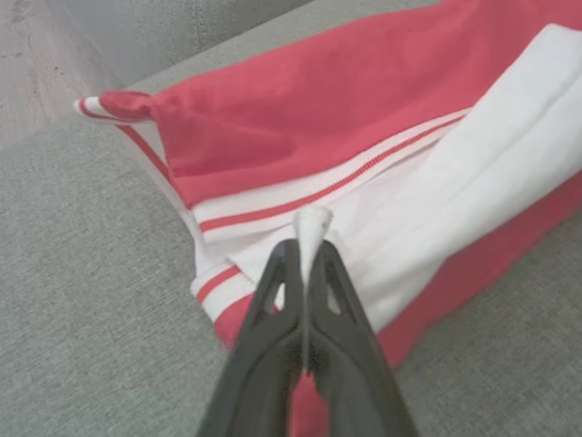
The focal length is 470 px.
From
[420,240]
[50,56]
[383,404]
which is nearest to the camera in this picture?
[383,404]

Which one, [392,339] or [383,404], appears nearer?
[383,404]

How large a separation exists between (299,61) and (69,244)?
0.399ft

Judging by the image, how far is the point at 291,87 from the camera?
0.17 m

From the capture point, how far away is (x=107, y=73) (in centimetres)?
95.8

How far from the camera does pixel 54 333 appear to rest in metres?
0.17

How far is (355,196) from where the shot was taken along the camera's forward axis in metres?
0.15

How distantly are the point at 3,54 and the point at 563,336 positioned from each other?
126.4 cm

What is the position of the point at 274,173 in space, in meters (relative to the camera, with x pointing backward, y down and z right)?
(-0.167, -0.016, -0.006)

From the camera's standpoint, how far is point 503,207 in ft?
0.41

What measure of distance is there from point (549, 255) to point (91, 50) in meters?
1.09

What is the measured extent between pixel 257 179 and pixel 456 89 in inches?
3.36

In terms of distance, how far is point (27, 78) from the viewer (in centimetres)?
99.5

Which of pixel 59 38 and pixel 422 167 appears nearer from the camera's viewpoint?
pixel 422 167

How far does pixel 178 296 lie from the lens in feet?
0.56

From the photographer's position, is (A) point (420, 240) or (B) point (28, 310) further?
(B) point (28, 310)

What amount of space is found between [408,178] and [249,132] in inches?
2.33

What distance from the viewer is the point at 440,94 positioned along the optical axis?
0.18 m

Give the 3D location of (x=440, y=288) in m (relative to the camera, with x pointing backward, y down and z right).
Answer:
(-0.146, 0.022, 0.047)

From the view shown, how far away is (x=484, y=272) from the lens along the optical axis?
15.1cm

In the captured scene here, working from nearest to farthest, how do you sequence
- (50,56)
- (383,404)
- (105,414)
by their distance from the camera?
(383,404) < (105,414) < (50,56)

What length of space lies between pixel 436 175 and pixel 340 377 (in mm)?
81

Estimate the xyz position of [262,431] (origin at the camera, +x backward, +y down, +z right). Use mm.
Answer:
(-63, 29, -4)
